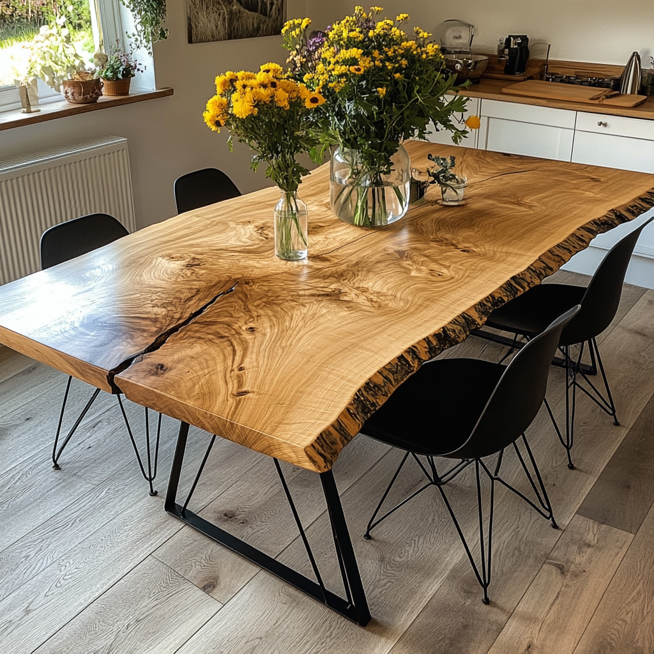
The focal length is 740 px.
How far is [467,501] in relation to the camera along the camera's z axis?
2381 mm

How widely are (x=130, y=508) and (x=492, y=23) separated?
3.60 meters

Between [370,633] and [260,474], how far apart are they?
2.43 feet

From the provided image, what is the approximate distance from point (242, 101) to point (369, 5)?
348cm

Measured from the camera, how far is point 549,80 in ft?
14.1

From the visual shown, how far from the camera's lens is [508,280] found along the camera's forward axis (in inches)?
80.3

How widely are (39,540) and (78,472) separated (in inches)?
12.9

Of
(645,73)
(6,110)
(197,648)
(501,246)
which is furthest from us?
(645,73)

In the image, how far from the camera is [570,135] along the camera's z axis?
3.86 m

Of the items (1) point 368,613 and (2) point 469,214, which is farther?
(2) point 469,214

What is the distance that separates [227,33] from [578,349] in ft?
8.69

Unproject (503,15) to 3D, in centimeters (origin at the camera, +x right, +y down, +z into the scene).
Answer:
(105, -186, 441)

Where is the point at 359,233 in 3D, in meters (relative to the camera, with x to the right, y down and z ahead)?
(0.11, -0.30, 2.39)

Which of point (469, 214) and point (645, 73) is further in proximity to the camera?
point (645, 73)

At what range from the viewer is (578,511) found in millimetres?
2340

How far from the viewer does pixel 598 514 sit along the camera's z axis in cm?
233

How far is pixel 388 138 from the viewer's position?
2.24 metres

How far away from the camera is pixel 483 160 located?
318 centimetres

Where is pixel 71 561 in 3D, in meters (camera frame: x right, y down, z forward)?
(-0.74, 0.68, 2.14)

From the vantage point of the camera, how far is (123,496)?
2402 mm

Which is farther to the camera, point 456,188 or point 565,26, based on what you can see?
point 565,26

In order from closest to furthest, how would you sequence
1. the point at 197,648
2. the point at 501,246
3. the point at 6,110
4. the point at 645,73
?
the point at 197,648
the point at 501,246
the point at 6,110
the point at 645,73

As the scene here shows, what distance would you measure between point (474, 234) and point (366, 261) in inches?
16.6
